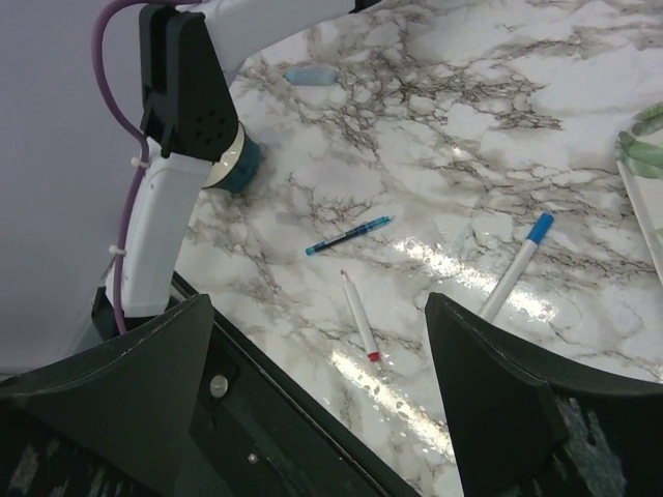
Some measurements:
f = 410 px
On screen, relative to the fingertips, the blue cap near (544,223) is higher.
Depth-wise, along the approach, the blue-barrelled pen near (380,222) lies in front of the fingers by 25.0 cm.
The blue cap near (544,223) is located 31.1 cm from the end effector's fingertips.
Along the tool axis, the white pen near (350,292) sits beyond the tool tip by 18.4 cm.
